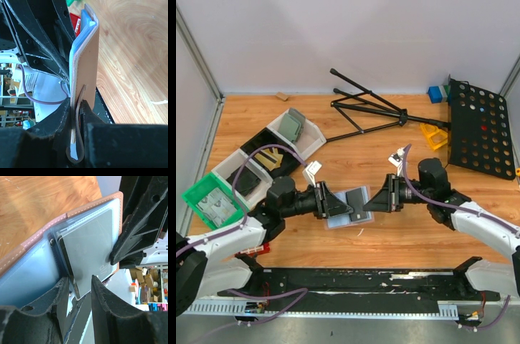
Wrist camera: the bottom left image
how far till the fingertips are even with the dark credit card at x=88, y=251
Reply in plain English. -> Counting only the direction the gripper points, the dark credit card at x=88, y=251 is ahead of the jaw tips by 1.2 cm.
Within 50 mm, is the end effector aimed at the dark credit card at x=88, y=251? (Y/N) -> Y
